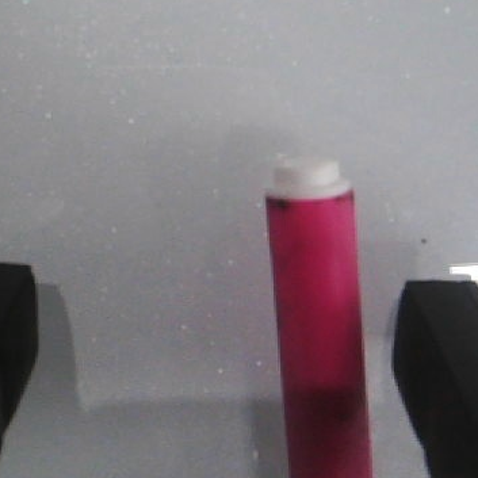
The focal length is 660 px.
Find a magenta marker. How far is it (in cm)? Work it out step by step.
Pixel: (309, 203)
Endpoints: (280, 344), (362, 338)
Size in the image = √((362 − 280)² + (344 − 338)²) = 82 px
Actual size ≈ 1.4 cm
Distance = focal length × actual size ÷ size in the image = 660 × 1.4 ÷ 82 = 11.3 cm
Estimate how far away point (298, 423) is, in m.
0.118
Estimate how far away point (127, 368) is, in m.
0.128
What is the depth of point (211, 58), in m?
0.123
